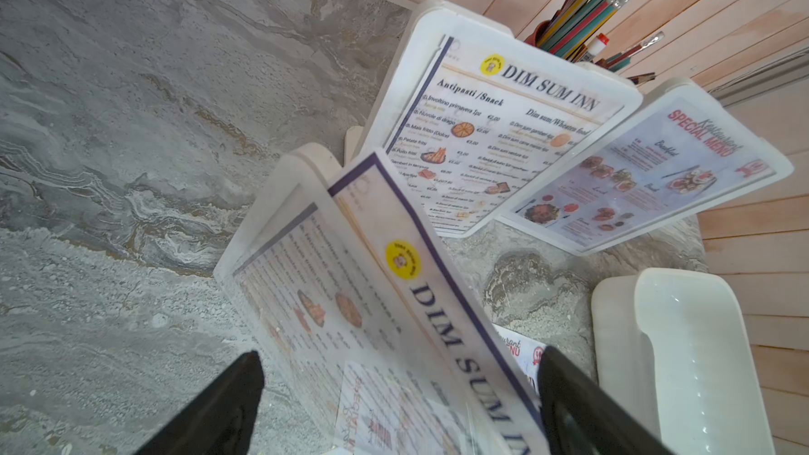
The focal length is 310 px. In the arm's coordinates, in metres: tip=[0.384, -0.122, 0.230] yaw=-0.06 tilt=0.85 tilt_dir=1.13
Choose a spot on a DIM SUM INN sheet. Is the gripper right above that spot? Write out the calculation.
DIM SUM INN sheet: at (442, 310)
Where the gripper would land: (374, 348)
Error right in the image ≈ 0.010 m
Error up in the image ≈ 0.015 m
Image right, in the arm's axes = (cos(yaw), sin(yaw)) = (cos(-0.06), sin(-0.06)) = (0.998, -0.060)
Image up, in the arm's axes = (-sin(yaw), cos(yaw)) = (0.060, 0.998)
Move = error right × image right + error up × image up = 0.010 × (0.998, -0.060) + 0.015 × (0.060, 0.998) = (0.011, 0.014) m
New position = tip + move = (0.384, -0.122) + (0.011, 0.014) = (0.395, -0.108) m
Distance to move = √(0.011² + 0.014²) = 0.018 m
Lined up (within 0.02 m)? 0.018 < 0.02, so yes
